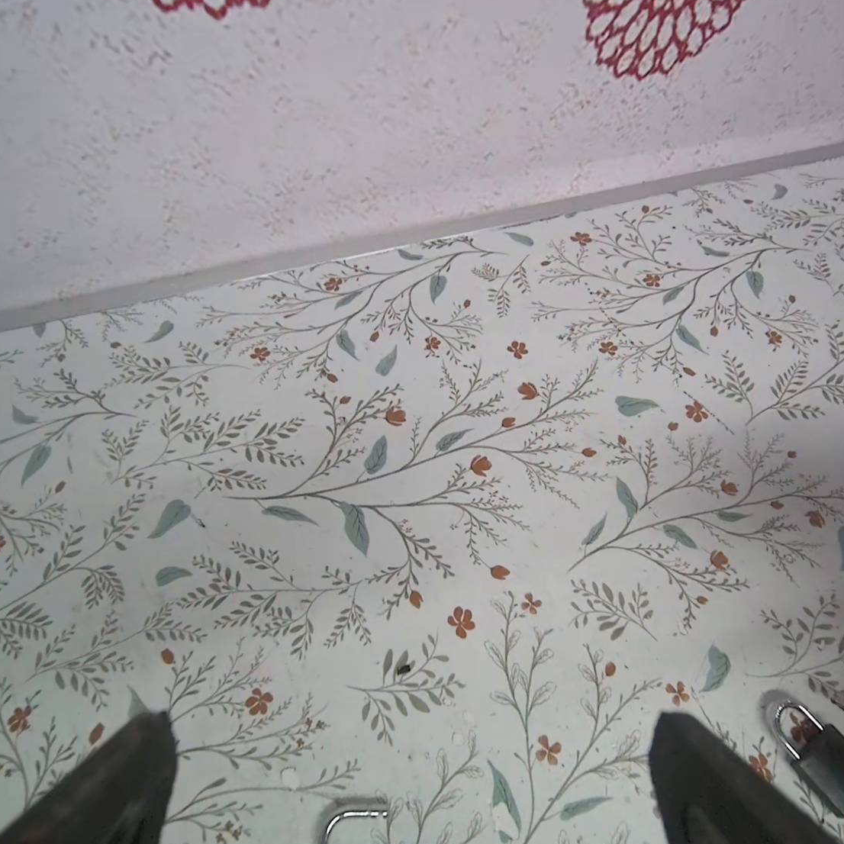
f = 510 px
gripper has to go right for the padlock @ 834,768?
Yes
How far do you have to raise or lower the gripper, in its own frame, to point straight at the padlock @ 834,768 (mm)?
176 mm down
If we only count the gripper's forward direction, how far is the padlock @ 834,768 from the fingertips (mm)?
About 107 mm
